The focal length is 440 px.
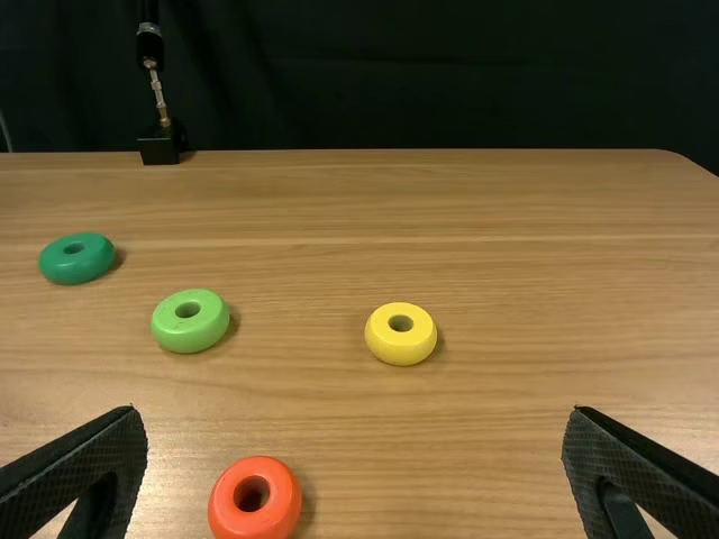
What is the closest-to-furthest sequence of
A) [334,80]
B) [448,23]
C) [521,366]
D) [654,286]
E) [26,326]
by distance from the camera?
1. [521,366]
2. [26,326]
3. [654,286]
4. [448,23]
5. [334,80]

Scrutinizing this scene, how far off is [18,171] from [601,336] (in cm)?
67.3

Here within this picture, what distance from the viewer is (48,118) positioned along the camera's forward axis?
68.6 centimetres

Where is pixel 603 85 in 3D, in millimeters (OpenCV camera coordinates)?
(372, -275, 638)

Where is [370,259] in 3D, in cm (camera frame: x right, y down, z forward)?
(1.6, -1.0, 39.2)

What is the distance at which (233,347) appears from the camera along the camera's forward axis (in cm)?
30.7

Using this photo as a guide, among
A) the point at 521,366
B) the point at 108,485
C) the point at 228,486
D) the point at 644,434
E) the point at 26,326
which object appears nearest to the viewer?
the point at 108,485

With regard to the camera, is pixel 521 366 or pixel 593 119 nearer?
pixel 521 366

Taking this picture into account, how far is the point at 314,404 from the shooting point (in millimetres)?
269

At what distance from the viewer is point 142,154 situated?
0.558 metres

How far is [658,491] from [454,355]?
23.9 cm

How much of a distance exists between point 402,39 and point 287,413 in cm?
56.2

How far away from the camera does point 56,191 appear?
19.84 inches

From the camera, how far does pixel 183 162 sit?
571 millimetres

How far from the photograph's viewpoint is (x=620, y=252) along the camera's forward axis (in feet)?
1.322

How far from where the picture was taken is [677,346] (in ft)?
1.009

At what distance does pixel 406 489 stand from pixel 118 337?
22.6cm

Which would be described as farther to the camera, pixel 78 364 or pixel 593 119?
pixel 593 119

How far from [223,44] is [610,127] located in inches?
23.73

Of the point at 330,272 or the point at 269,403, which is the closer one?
the point at 269,403

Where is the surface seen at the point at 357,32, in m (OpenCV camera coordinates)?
(0.008, -0.343, 0.619)

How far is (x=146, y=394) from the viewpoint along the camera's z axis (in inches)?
10.81

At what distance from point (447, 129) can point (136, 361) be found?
56.9 cm
